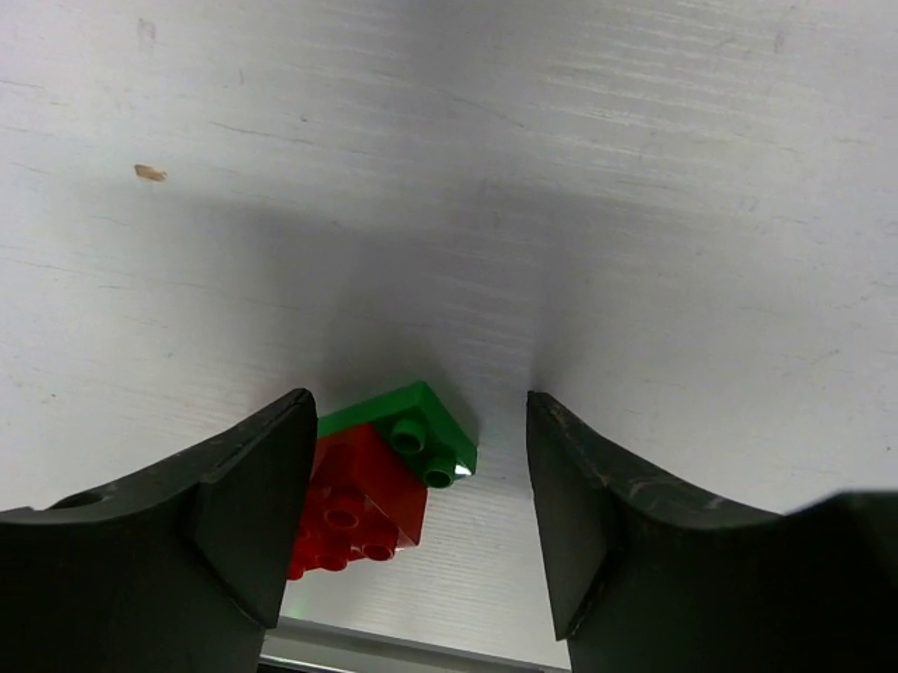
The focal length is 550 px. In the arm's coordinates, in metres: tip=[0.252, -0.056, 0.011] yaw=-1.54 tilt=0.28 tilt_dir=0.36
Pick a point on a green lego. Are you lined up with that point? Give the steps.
Green lego: at (410, 417)
Spot straight below the gripper: (418, 403)
Offset right in the image ≈ -0.002 m
Offset up in the image ≈ 0.000 m
Image right, in the arm's axes = (cos(yaw), sin(yaw)) = (cos(-1.54), sin(-1.54)) = (0.031, -1.000)
Image up, in the arm's axes = (-sin(yaw), cos(yaw)) = (1.000, 0.031)
Move = offset right × image right + offset up × image up = -0.002 × (0.031, -1.000) + 0.000 × (1.000, 0.031) = (0.000, 0.002) m
Goal = tip + move = (0.252, -0.056) + (0.000, 0.002) = (0.252, -0.054) m
Distance to move = √(0.000² + 0.002²) = 0.002 m
Lined up (within 0.02 m)? 0.002 < 0.02, so yes
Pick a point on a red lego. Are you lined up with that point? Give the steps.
Red lego: at (366, 501)
Spot straight below the gripper: (418, 403)
Offset right in the image ≈ -0.011 m
Offset up in the image ≈ -0.014 m
Image right, in the arm's axes = (cos(yaw), sin(yaw)) = (cos(-1.54), sin(-1.54)) = (0.031, -1.000)
Image up, in the arm's axes = (-sin(yaw), cos(yaw)) = (1.000, 0.031)
Move = offset right × image right + offset up × image up = -0.011 × (0.031, -1.000) + (-0.014) × (1.000, 0.031) = (-0.014, 0.011) m
Goal = tip + move = (0.252, -0.056) + (-0.014, 0.011) = (0.238, -0.045) m
Distance to move = √((-0.014)² + 0.011²) = 0.018 m
Lined up (within 0.02 m)? 0.018 < 0.02, so yes
